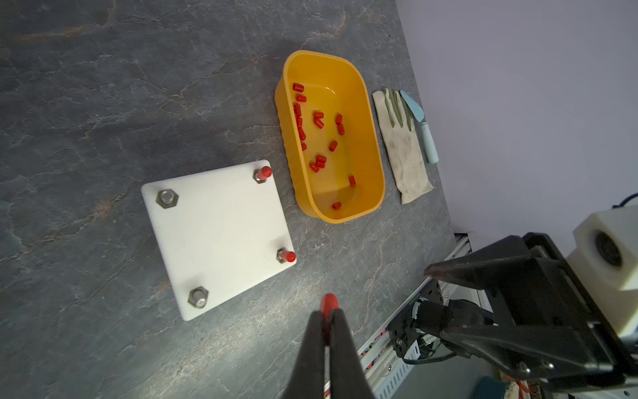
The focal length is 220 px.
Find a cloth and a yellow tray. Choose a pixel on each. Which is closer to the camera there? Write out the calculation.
Cloth: pixel (397, 126), depth ≈ 53.0 cm
Yellow tray: pixel (331, 79), depth ≈ 40.4 cm
Comparison: 40.4 < 53.0
Answer: yellow tray
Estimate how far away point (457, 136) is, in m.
0.61
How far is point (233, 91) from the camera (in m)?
0.33
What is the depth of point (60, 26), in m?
0.23
